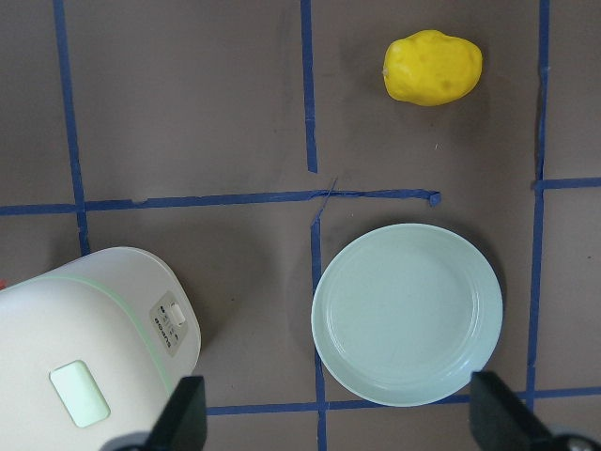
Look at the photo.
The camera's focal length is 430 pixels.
Question: the small switch panel @ x=172, y=322 vs point x=264, y=112, which is further away
(a) point x=264, y=112
(b) the small switch panel @ x=172, y=322
Answer: (a) point x=264, y=112

Question: Need depth of point x=297, y=48 from the camera.
(a) 77.2cm
(b) 43.0cm
Answer: (b) 43.0cm

Question: Is point x=63, y=330 further back in the scene than point x=311, y=277?
(a) No
(b) Yes
Answer: (a) No

Question: Quick one: depth of point x=134, y=381?
(a) 20.3cm
(b) 29.9cm
Answer: (b) 29.9cm

